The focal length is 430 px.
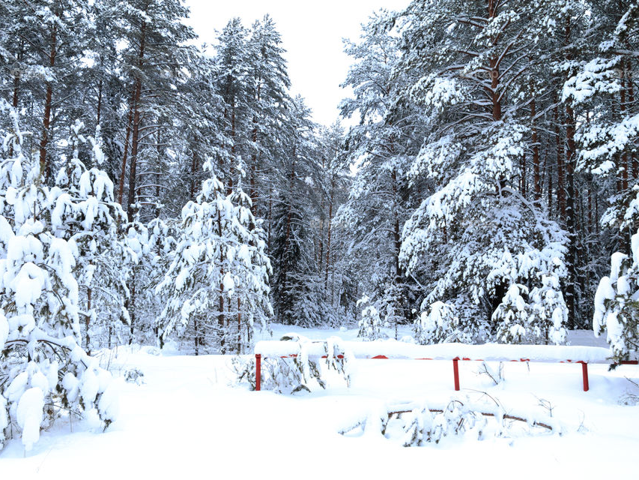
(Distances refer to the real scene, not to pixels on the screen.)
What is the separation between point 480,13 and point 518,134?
15.7 feet

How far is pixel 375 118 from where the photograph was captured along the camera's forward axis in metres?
17.5

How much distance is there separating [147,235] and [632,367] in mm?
12046

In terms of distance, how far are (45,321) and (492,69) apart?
35.9 feet

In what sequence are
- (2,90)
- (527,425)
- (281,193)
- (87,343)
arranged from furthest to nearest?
(281,193) → (2,90) → (87,343) → (527,425)

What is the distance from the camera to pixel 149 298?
13635mm

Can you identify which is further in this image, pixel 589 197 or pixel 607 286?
pixel 589 197

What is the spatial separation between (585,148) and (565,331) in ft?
13.7

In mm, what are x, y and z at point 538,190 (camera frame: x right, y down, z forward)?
(8428, -1890, 16801)

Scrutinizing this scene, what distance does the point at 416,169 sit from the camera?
1112cm

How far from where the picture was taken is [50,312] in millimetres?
3947

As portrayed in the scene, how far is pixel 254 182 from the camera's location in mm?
20841

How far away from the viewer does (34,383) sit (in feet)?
11.2

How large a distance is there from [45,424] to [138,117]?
43.9ft

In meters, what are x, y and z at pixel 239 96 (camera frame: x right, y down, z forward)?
(-3.61, -6.44, 19.43)

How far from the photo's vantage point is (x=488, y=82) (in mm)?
11395

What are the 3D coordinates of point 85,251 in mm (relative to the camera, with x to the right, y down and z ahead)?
(-4292, 213, 7881)

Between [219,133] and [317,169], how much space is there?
8.72 m

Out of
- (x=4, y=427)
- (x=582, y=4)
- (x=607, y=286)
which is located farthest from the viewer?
(x=582, y=4)

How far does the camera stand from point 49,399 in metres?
3.99

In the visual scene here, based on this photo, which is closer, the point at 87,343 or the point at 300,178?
the point at 87,343

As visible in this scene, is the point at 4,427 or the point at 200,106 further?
the point at 200,106

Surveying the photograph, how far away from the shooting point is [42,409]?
3288 mm
